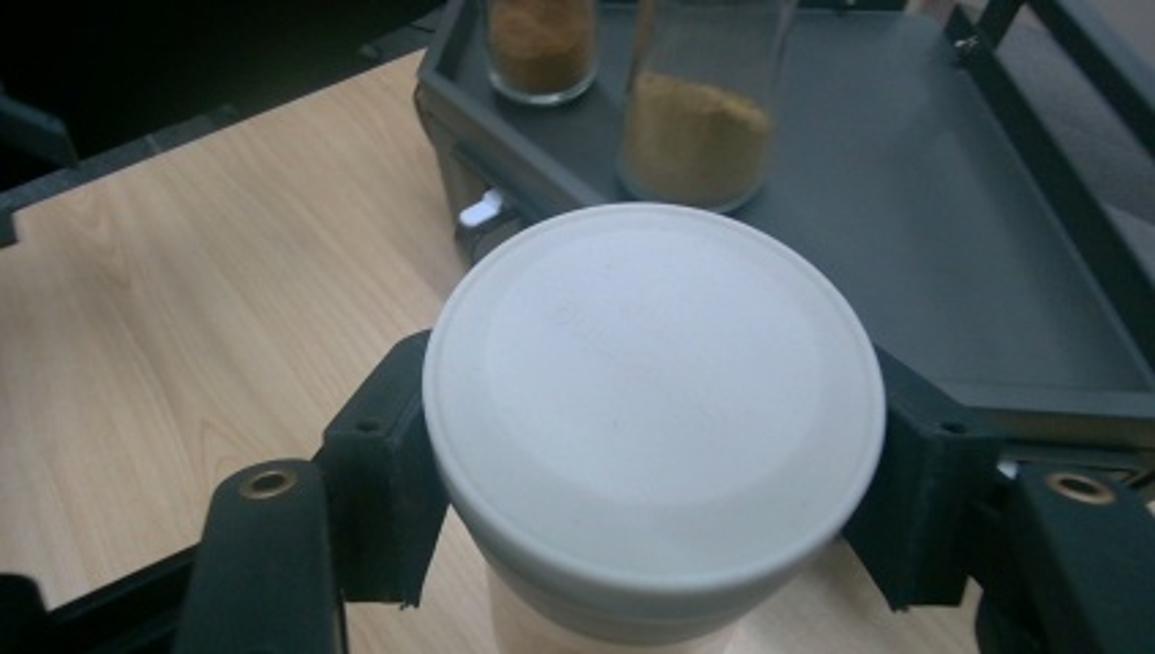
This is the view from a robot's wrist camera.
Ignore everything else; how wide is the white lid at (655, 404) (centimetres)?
5.8 centimetres.
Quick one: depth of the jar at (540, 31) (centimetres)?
31.2 centimetres.
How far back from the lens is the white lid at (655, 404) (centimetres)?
7.4 centimetres.
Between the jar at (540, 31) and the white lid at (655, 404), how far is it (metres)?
0.291 metres.
